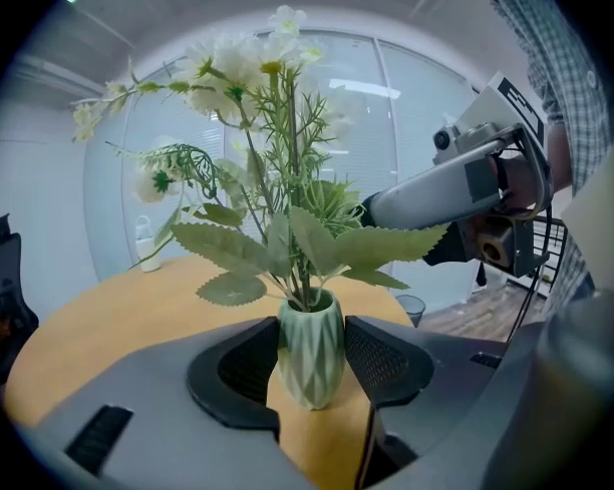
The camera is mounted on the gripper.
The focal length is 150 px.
From the camera's viewpoint, the farther of point (426, 292) and point (193, 144) is point (426, 292).
From point (193, 144) to point (324, 298) it is 118.3 cm.
Compared with point (324, 298), point (420, 284) is farther from the lens by 91.2 cm.
The z-distance from the camera to point (363, 307) is 26.7 cm.
Measured from the camera, the farther of point (372, 130) and point (394, 308) is point (372, 130).
